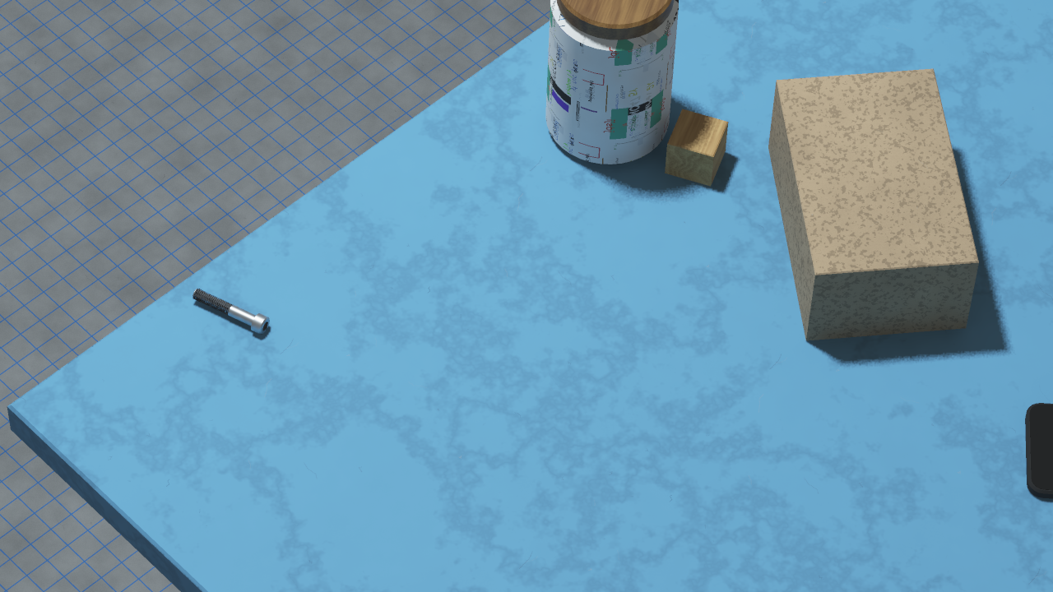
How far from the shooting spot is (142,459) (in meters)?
2.329

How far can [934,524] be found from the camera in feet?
7.588

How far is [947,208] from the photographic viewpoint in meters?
2.373

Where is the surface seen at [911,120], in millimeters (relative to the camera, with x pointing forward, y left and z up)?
(2416, -252, 115)

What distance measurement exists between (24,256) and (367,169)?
1.165 meters

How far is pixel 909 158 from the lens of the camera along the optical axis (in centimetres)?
239.7

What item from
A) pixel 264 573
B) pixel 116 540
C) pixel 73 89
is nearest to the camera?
pixel 264 573

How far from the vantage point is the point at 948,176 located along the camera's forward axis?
2.389 meters

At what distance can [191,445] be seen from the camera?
233.7 centimetres

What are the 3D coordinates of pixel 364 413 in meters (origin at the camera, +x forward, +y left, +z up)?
(2.354, 0.104, -0.075)

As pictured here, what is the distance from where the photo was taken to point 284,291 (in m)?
2.411

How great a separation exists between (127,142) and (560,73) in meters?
1.305

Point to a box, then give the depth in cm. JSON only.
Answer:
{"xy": [871, 205], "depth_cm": 237.3}

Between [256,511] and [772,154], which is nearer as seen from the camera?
[256,511]

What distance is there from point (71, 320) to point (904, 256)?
4.468 feet

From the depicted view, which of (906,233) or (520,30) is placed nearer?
(906,233)

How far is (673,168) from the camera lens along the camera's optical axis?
8.105ft

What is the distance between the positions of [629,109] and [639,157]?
56mm
